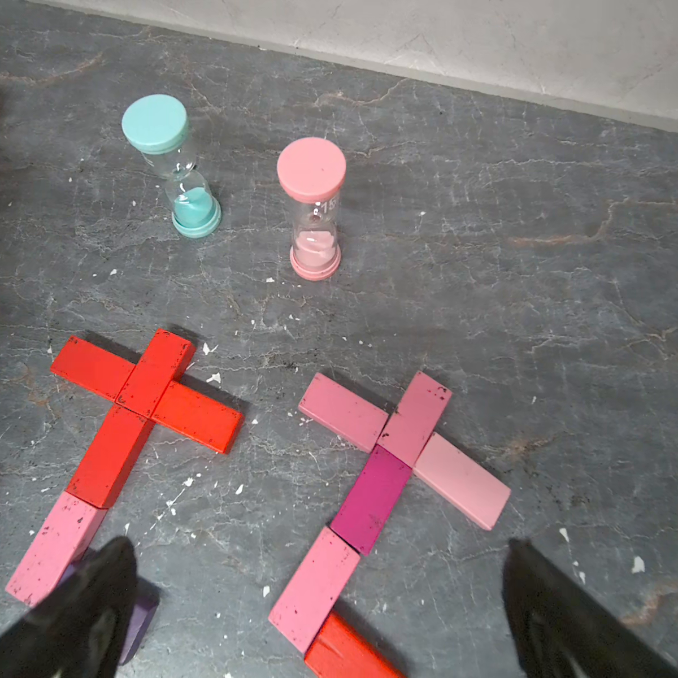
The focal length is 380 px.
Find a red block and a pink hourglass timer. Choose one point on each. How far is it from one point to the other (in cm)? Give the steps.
Red block: at (124, 431), depth: about 26.7 cm
Pink hourglass timer: at (312, 159), depth: about 24.2 cm
Offset across the image: about 21.4 cm
Depth offset = 26.7 - 24.2 = 2.5 cm
Distance = sqrt(offset across the image^2 + depth offset^2) = sqrt(21.4^2 + 2.5^2) = 21.5 cm
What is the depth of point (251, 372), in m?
0.296
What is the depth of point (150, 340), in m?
0.307
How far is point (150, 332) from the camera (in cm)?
30.9
